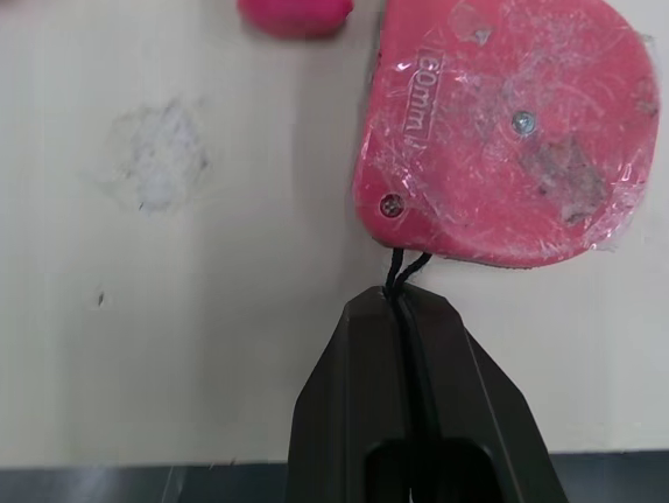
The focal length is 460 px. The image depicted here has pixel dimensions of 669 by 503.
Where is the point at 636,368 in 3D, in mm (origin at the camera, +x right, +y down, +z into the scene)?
(69, 27, 102)

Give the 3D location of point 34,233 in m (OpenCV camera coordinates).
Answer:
(-0.066, -0.004, 0.101)

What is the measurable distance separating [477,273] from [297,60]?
0.202ft

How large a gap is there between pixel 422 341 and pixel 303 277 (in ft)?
0.124

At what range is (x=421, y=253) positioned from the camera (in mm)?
96

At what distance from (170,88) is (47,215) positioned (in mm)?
39

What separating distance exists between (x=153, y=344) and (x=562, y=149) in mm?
94

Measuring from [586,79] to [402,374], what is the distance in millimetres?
65

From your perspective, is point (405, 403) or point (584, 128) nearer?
point (405, 403)

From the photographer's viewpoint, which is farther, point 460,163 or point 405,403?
point 460,163

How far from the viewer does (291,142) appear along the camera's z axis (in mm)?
101

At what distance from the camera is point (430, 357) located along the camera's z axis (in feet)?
0.222

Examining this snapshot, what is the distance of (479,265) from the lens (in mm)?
101

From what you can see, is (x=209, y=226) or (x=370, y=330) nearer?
(x=370, y=330)

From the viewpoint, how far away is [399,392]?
0.063 meters

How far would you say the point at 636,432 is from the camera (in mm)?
103

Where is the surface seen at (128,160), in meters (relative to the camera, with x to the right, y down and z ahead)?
(-0.045, -0.020, 0.101)

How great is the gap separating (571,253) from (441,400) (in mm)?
42

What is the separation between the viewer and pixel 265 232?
10.1 cm

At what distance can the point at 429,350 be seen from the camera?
6.9 centimetres

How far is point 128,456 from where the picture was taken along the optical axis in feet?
0.337
